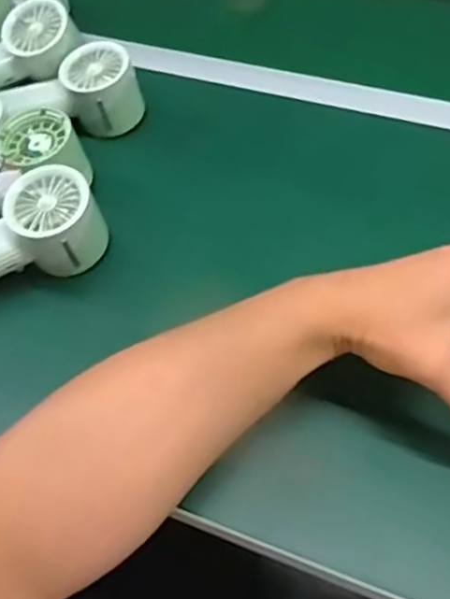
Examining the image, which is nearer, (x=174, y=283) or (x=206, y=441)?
(x=206, y=441)

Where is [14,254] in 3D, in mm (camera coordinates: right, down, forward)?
(-155, -34, 477)

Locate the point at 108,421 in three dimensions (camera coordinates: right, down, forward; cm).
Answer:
(-6.3, 6.4, 35.7)

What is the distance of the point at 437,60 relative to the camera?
4.098 ft

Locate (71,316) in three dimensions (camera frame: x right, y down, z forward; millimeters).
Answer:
(-122, 12, 520)

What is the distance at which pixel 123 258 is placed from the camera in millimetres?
518

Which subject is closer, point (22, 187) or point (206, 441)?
point (206, 441)

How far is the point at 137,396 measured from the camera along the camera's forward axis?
1.196 ft

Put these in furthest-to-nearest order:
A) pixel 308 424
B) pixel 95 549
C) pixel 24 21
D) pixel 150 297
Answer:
pixel 24 21, pixel 150 297, pixel 308 424, pixel 95 549

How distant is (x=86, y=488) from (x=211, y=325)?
112 mm

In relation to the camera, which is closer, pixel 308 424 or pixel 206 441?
pixel 206 441

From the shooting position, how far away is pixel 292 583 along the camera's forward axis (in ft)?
1.787

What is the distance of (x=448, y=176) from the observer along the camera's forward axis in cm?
55.0

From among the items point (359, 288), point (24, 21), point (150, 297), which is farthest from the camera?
point (24, 21)

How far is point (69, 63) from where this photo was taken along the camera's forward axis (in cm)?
56.7

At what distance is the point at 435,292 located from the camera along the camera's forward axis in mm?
382

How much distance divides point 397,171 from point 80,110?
28.1 cm

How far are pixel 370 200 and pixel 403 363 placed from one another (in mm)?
212

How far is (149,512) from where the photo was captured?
0.371m

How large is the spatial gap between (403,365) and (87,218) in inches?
9.29

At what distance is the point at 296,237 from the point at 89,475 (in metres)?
0.277

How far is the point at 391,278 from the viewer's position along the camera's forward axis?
0.391 m

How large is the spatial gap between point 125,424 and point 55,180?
209mm
